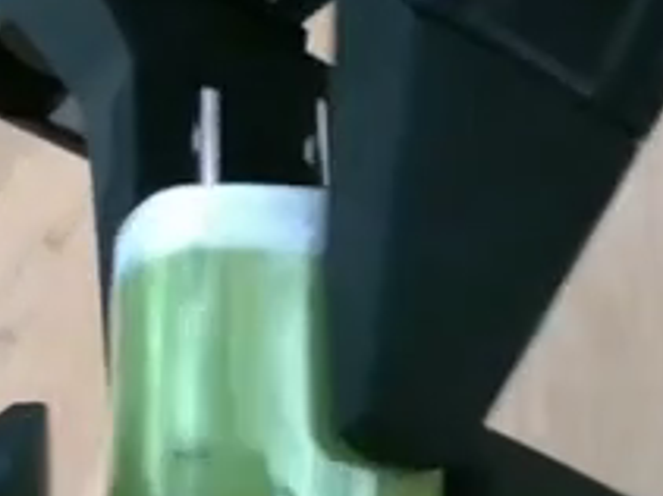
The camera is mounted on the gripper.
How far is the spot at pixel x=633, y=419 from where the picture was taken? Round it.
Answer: 25 centimetres
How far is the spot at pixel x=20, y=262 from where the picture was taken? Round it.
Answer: 35 centimetres
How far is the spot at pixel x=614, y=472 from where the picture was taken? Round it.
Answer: 24 centimetres
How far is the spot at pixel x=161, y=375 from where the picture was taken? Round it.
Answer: 9 centimetres
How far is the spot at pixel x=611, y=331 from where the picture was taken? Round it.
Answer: 27 centimetres
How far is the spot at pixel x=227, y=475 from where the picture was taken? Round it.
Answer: 8 centimetres
